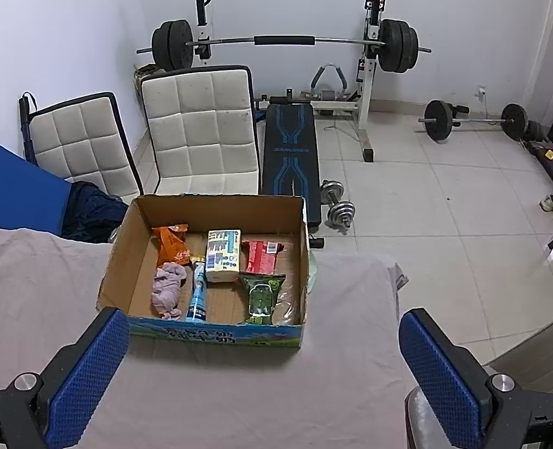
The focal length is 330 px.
How far into the scene is point [25, 346], counting from the camera? Give it in feet. No need to be exact. Leave out the unit. Answer: 2
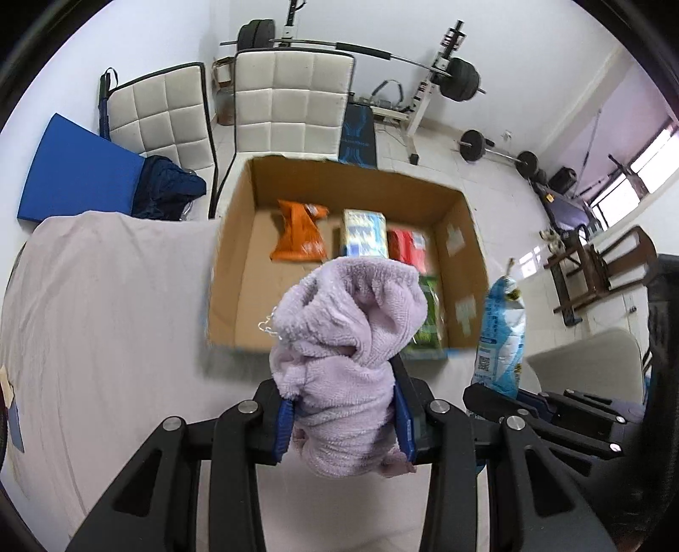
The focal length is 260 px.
How far into the scene is point [465, 115], counting from the camera? Give it in feet. No need to be exact. Leave out the unit. Answer: 6
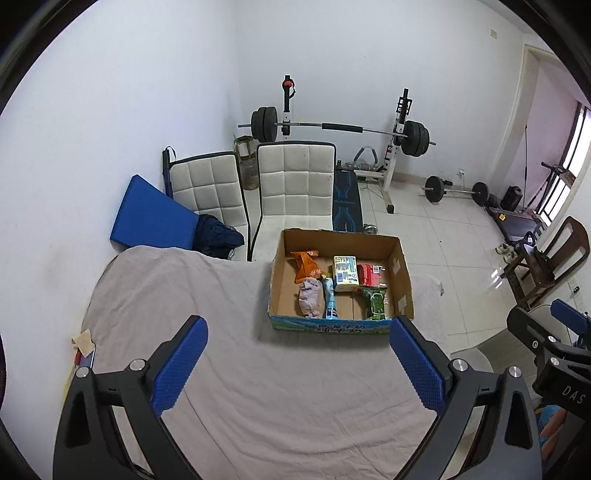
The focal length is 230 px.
How far into the scene is point [467, 328], counting from the camera? Give it in feet. No need to be exact. Leave out the unit. Answer: 4
